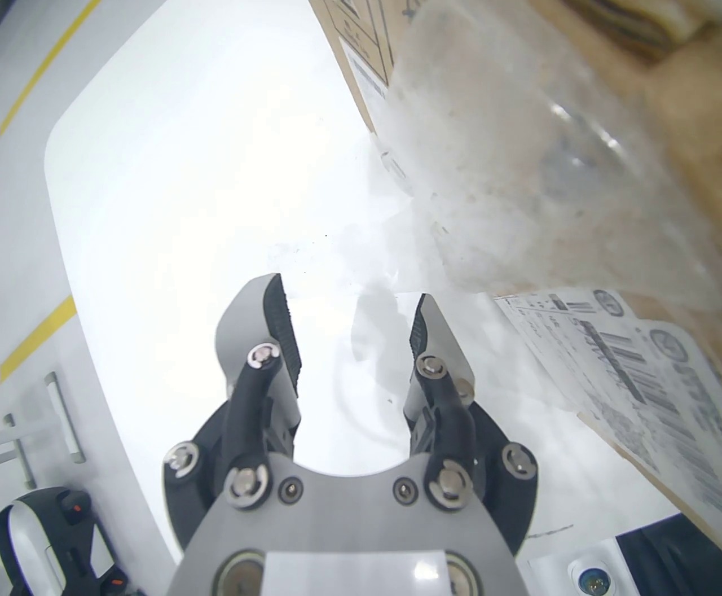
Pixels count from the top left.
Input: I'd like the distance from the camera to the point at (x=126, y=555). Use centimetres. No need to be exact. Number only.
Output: 116
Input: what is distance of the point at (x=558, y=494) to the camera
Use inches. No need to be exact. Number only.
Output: 7
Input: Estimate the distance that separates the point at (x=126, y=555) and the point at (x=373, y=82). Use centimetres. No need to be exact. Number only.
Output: 203
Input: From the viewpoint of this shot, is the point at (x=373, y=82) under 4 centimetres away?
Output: No.
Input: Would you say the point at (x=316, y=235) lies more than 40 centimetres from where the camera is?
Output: No.
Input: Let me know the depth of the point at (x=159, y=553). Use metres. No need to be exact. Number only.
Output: 1.10
